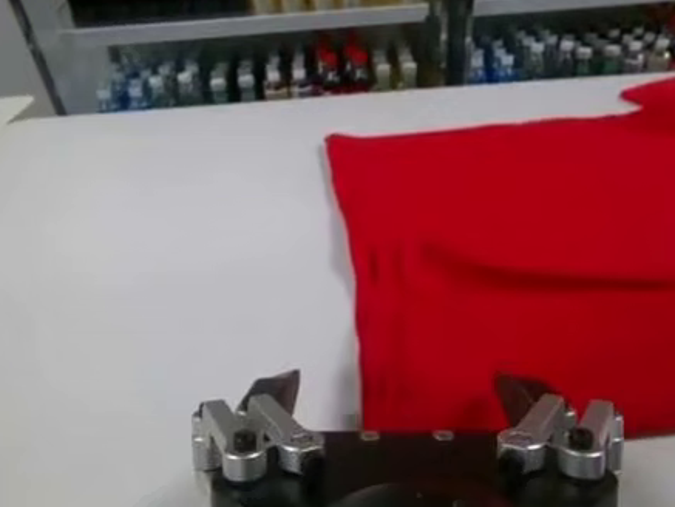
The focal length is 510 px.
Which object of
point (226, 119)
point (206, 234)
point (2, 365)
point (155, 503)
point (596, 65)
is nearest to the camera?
point (155, 503)

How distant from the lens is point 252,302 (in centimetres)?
34.1

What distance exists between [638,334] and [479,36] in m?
1.386

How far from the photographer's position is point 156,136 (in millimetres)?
539

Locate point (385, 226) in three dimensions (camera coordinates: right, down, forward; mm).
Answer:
(37, -20, 388)

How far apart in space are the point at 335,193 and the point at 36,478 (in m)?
0.277

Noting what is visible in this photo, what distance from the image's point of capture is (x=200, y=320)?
0.330 meters

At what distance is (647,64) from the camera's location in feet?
4.431

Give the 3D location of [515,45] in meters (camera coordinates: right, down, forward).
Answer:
(0.504, -0.587, 1.422)

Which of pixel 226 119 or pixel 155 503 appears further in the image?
pixel 226 119

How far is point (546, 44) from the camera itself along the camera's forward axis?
136.7cm

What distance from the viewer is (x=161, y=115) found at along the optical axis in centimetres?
57.9

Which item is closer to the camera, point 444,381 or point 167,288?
point 444,381

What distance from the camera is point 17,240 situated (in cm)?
41.5

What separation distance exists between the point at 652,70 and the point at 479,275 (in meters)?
1.373

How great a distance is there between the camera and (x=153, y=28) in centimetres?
121.8

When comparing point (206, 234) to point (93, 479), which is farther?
point (206, 234)

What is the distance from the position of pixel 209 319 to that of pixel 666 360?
276 millimetres

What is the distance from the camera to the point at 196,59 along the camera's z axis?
1442 mm

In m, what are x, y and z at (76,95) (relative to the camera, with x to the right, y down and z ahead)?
(-0.657, -0.398, 1.322)

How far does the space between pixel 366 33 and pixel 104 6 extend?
0.674 metres

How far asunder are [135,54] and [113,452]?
148.1cm

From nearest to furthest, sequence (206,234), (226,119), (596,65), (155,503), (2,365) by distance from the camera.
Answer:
(155,503) → (2,365) → (206,234) → (226,119) → (596,65)
